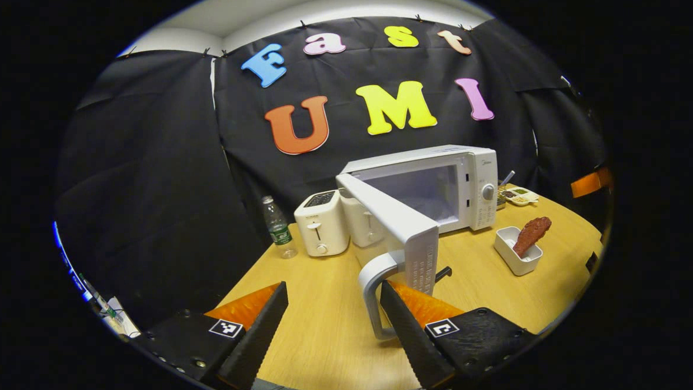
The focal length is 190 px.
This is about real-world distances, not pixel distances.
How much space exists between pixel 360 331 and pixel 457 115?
1.03 metres

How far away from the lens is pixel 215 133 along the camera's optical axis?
692 mm

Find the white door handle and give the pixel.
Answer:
[375, 294]

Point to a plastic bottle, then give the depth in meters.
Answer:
[277, 226], 0.495 meters

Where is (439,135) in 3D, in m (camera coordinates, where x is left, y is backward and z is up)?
(-0.452, -0.794, 0.333)

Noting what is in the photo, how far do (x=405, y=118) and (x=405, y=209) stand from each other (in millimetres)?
794

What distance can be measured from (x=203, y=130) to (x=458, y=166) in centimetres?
99.5

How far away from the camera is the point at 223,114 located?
0.70 meters

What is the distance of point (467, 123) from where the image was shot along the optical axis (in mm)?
747

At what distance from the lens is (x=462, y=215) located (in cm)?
42.6

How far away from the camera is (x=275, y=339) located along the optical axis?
219 mm

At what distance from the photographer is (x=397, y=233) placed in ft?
0.41

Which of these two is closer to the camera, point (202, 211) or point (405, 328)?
point (405, 328)

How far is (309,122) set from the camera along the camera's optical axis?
2.611 ft

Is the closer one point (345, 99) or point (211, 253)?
point (211, 253)

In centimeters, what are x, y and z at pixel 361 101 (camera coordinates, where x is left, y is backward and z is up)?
(-7.4, -77.5, 49.5)

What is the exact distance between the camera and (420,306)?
92mm

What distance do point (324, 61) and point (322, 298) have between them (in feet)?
3.55

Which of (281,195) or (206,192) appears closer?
(206,192)
